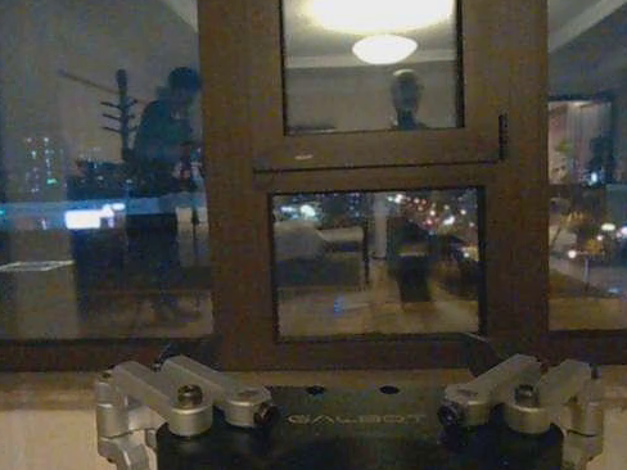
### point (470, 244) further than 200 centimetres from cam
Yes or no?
No

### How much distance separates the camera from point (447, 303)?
108.2 centimetres

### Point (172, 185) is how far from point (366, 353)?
54.4 centimetres

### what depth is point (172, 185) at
107.4 centimetres

